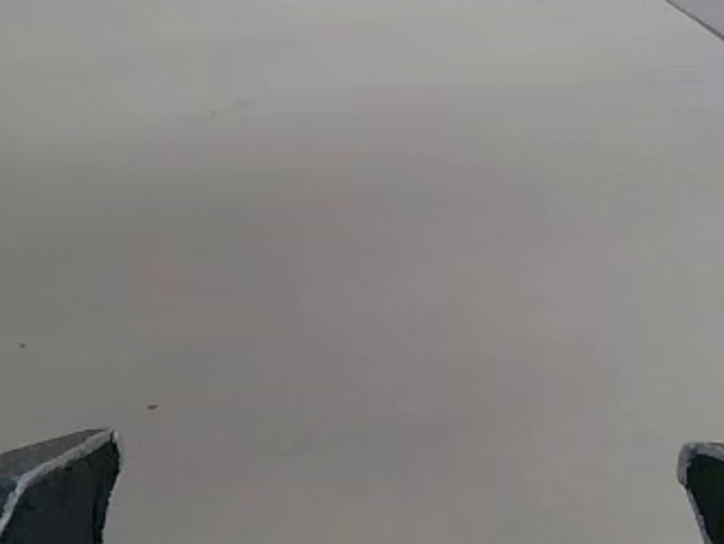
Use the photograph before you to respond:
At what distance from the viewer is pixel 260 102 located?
26.3 cm

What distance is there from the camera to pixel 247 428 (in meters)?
0.171

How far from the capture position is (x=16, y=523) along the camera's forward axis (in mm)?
70

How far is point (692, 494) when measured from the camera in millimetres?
100
